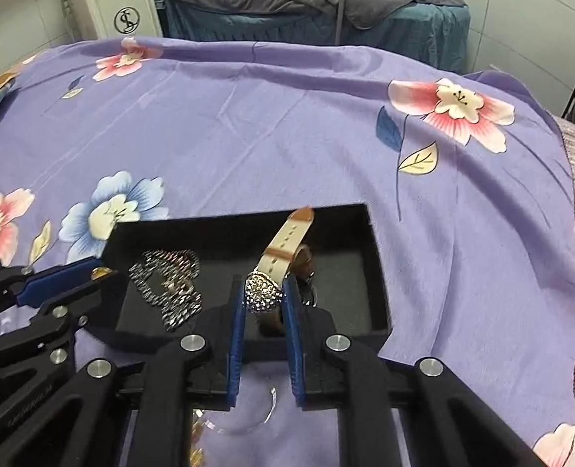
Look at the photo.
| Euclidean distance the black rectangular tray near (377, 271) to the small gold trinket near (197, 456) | 15.9 cm |
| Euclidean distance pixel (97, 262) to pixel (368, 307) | 17.6 cm |
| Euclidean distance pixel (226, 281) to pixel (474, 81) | 46.3 cm |
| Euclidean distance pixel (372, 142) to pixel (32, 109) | 64.6 cm |
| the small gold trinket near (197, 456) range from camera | 14.6 cm |
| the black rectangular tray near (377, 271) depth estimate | 17.8 cm |
